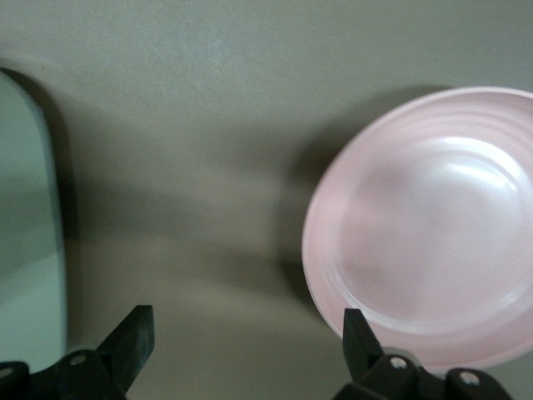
Q: how far is the pink plate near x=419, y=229 in front of gripper along the direction its pointing
(Unit: inches)
A: 2.7
Q: What lateral correction lines the TCP up with the pink plate (inches)?
A: 4.6 to the right
Q: The pink plate: how far above or below the gripper axis, as the wrist camera sees it (inches)?
A: 1.5 up
